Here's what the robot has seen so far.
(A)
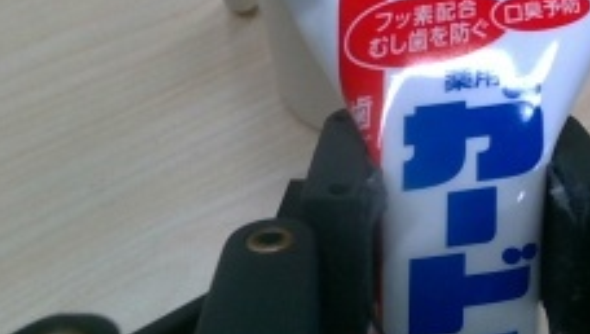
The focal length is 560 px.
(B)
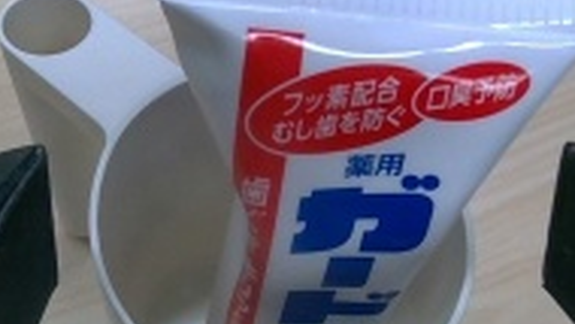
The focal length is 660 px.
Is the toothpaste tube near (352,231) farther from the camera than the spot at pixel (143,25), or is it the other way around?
spot at pixel (143,25)

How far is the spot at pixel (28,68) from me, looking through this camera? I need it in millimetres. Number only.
137

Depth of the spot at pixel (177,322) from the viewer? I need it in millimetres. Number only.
208

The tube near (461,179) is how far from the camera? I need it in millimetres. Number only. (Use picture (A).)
80

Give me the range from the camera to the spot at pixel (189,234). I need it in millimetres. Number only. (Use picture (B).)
189

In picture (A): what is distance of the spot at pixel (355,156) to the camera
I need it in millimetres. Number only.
85

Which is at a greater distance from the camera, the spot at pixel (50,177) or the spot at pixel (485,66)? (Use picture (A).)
spot at pixel (50,177)

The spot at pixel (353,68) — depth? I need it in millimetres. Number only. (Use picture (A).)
81

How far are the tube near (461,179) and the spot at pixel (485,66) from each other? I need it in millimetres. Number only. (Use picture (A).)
17

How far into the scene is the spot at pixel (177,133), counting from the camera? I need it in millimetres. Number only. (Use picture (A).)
255

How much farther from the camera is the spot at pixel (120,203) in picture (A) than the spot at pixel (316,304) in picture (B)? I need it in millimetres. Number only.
128

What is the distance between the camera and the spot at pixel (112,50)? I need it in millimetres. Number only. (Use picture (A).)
271

